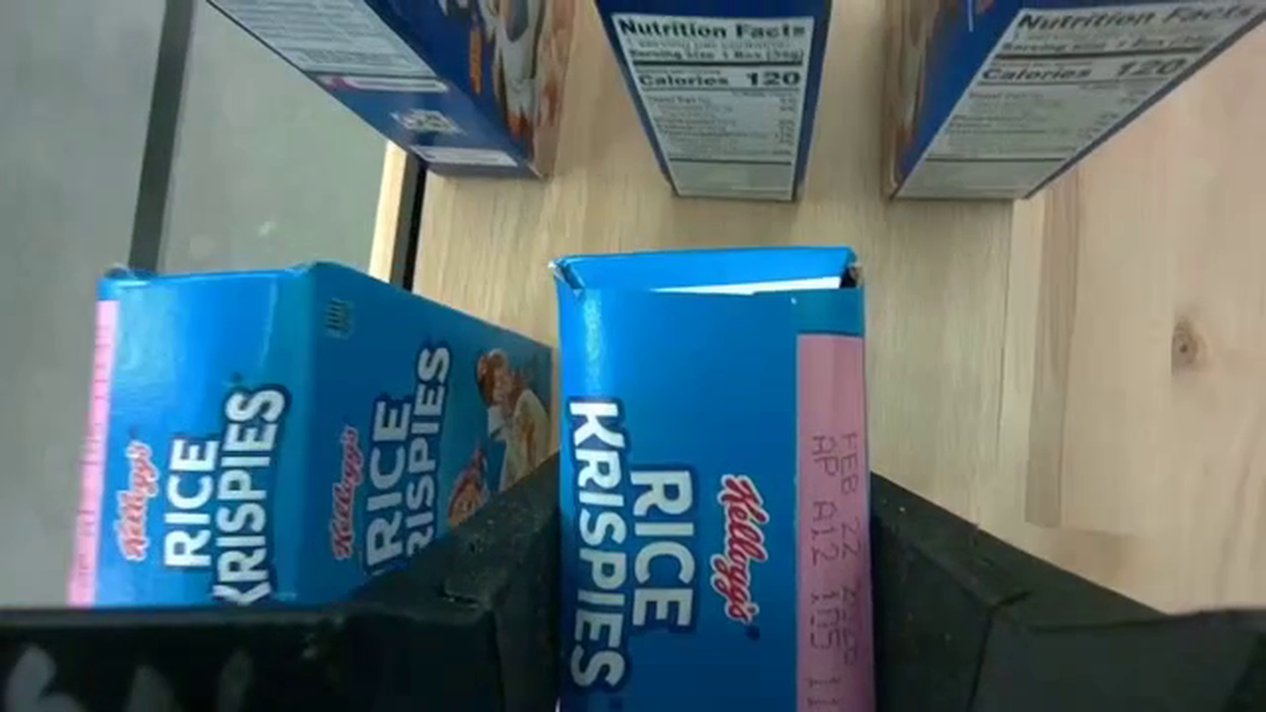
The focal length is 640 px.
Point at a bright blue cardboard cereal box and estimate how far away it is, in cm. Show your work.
Position in the image: (715, 471)
Endpoints: (560, 486), (866, 478)
Apparent size = √((866 − 560)² + (486 − 478)²) = 306 px
Actual size ≈ 3.6 cm
Distance = focal length × actual size ÷ apparent size = 640 × 3.6 ÷ 306 = 7.5 cm
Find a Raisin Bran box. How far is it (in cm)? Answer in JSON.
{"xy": [446, 68], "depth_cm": 14.8}
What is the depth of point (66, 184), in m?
1.354
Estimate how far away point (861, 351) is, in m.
0.076
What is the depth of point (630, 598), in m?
0.073
